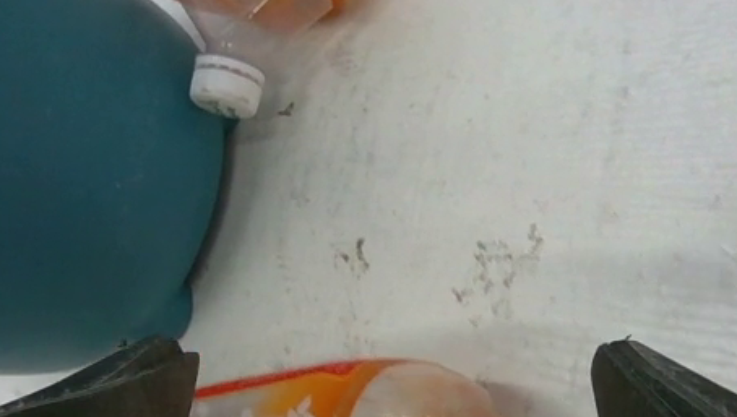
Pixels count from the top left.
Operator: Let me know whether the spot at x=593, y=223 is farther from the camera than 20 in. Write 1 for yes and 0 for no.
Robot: 0
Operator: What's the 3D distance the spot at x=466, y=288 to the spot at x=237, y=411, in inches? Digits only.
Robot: 3.5
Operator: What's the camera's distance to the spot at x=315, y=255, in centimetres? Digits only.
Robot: 30.0
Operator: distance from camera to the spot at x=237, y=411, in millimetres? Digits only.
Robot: 193
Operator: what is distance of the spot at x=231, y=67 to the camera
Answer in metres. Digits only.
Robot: 0.313
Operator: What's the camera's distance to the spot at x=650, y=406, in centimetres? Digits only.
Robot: 11.4
